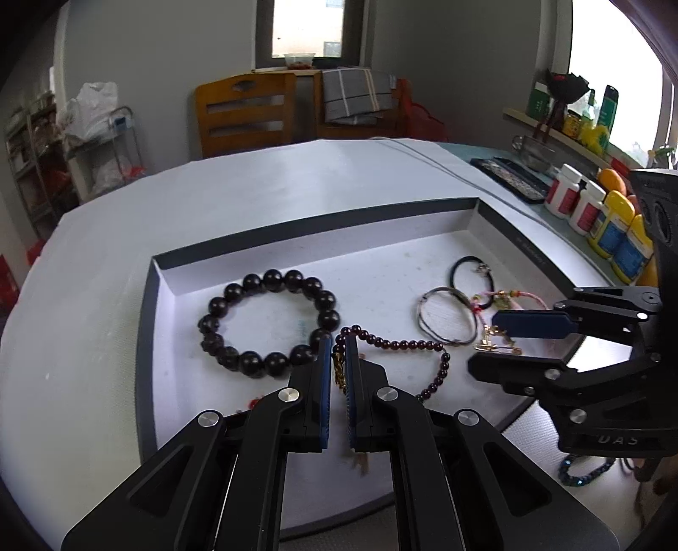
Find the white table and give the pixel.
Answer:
(106,276)

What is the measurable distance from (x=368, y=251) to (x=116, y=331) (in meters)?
0.219

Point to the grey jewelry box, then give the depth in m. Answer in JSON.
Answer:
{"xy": [322, 221], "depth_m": 0.184}

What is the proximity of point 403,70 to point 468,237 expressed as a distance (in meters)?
1.170

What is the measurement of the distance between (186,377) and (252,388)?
44mm

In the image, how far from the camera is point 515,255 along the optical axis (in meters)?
0.204

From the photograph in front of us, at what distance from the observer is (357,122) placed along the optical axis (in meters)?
0.936

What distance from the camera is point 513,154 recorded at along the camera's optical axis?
58.5cm

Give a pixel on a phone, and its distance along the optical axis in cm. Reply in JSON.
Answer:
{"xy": [509, 178], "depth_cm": 38.6}

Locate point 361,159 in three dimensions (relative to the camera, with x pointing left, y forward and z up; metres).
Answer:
(-0.035, 0.380, 0.191)

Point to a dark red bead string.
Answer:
(407, 343)

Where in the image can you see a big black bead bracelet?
(271,322)

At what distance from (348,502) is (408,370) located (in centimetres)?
8.3

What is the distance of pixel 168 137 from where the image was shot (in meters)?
0.817

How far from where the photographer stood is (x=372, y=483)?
99mm

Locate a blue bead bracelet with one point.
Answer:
(587, 468)

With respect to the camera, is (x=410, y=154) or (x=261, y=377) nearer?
(x=261, y=377)

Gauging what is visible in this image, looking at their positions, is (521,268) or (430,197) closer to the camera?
(521,268)

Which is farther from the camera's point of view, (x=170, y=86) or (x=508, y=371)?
(x=170, y=86)

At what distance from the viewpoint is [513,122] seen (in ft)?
2.273

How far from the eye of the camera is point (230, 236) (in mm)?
162

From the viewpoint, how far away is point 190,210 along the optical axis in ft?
0.858

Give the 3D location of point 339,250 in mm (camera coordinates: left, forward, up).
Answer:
(0, 206, 24)
